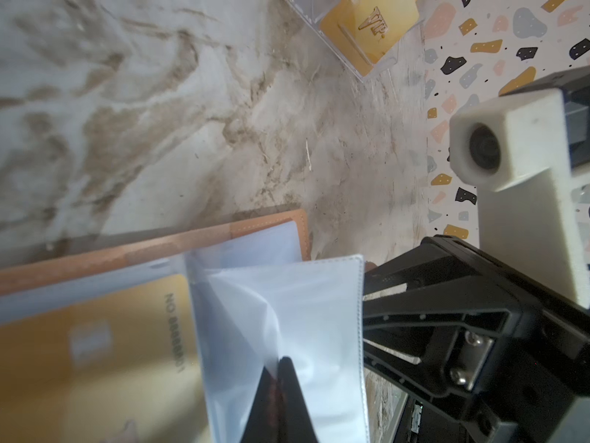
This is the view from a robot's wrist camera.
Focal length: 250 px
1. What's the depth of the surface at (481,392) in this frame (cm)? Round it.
12 cm
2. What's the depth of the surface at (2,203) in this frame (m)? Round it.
0.06 m
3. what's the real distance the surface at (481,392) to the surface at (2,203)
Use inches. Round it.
7 in
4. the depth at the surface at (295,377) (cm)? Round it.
8 cm
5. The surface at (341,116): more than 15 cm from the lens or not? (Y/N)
Y
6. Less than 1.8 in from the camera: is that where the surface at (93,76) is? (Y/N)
N
